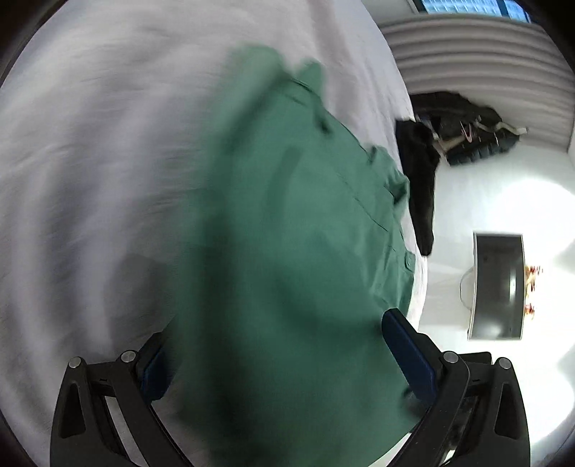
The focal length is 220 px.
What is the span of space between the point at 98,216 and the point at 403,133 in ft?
2.05

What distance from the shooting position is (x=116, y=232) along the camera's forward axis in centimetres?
8.2

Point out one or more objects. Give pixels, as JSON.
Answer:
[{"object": "green shirt", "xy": [287, 222]}, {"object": "white bed sheet", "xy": [90, 144]}]

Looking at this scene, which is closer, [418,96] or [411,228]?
[411,228]

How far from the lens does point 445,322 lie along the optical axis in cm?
116.9

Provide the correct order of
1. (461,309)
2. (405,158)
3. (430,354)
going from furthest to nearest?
(461,309) > (405,158) > (430,354)

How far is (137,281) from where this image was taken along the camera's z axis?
0.297 feet

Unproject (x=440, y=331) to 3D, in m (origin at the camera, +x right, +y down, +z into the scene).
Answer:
(1.047, 0.587, 1.170)

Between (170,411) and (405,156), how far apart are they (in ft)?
2.06

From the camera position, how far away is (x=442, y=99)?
1.11m

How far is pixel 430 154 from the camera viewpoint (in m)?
0.45

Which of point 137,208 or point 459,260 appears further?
point 459,260

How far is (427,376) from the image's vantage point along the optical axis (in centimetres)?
6.6

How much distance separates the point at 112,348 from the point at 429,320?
5.453 ft

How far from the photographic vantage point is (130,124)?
80 millimetres

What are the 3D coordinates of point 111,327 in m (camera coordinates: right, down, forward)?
(-0.083, 0.039, 0.075)

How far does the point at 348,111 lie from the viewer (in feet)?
0.85

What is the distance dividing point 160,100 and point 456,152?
198.7cm
